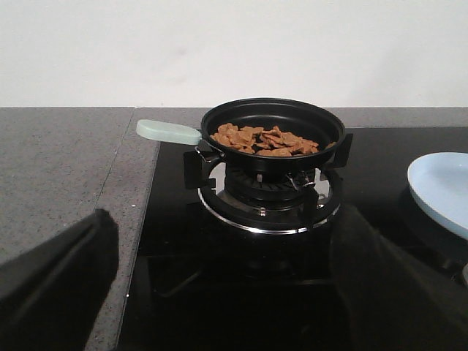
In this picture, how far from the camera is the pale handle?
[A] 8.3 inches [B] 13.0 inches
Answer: B
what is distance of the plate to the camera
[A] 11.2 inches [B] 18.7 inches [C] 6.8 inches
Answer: B
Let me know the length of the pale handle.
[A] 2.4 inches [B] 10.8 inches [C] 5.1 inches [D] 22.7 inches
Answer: A
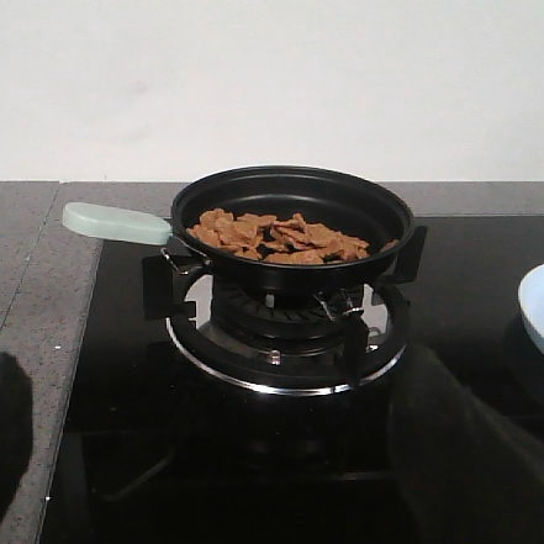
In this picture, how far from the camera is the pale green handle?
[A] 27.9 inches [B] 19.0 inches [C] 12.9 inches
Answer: C
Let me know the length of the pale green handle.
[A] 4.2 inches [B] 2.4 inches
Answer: B
